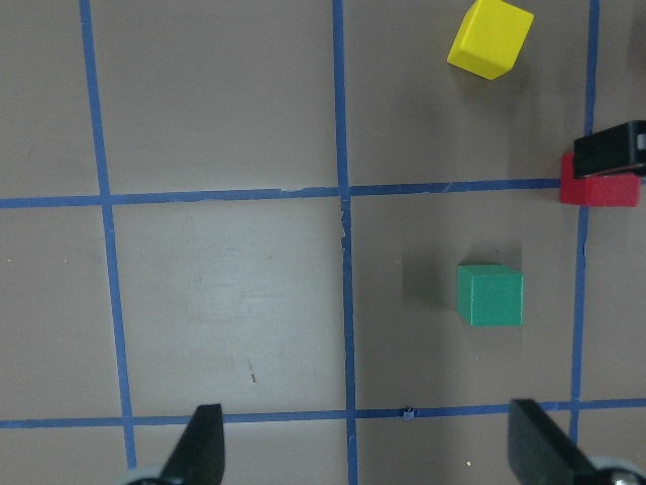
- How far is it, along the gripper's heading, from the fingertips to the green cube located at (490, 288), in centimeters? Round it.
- About 27 cm along the axis.
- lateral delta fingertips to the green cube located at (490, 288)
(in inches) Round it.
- Approximately 5 in to the right.
